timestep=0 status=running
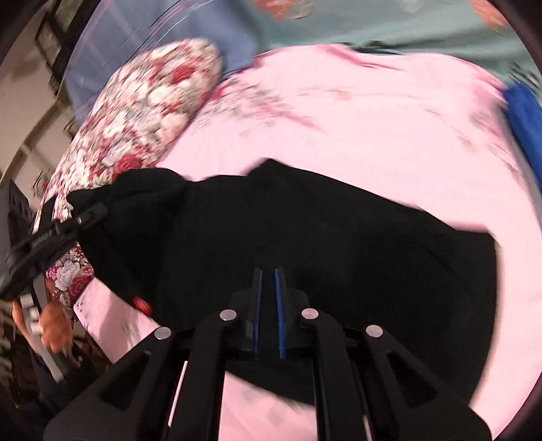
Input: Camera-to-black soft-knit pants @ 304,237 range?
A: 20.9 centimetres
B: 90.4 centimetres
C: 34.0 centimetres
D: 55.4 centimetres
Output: A
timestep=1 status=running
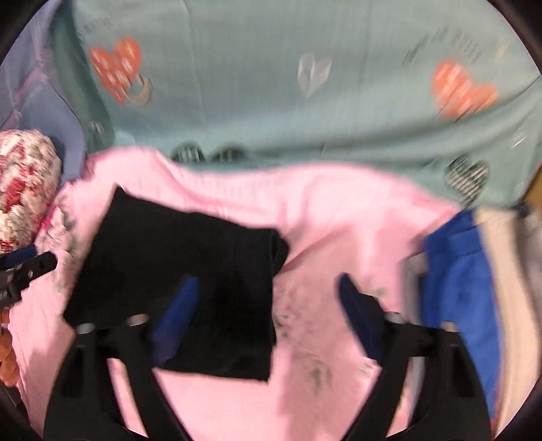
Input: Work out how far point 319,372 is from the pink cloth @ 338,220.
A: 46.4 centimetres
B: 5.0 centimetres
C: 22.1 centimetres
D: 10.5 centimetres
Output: C
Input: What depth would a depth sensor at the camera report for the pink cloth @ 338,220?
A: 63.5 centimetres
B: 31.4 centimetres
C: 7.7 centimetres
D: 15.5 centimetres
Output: B
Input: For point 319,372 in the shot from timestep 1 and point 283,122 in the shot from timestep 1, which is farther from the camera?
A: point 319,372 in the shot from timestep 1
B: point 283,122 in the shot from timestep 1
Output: B
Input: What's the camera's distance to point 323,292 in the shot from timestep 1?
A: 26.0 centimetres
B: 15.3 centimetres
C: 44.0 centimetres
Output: A
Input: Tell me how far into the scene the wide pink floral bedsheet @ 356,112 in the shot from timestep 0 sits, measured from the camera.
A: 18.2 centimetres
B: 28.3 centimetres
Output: B
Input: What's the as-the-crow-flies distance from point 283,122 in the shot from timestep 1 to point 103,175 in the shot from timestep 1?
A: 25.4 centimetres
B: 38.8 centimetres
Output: B
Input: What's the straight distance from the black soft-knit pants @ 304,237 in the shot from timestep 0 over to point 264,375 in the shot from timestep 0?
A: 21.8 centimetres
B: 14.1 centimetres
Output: B
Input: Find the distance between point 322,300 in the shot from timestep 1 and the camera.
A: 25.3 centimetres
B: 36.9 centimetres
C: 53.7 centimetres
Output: A
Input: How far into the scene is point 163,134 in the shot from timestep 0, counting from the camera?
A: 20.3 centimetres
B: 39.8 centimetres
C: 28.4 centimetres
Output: B
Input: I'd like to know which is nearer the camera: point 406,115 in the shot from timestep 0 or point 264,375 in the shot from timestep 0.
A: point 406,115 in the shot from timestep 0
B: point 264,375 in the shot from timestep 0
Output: B
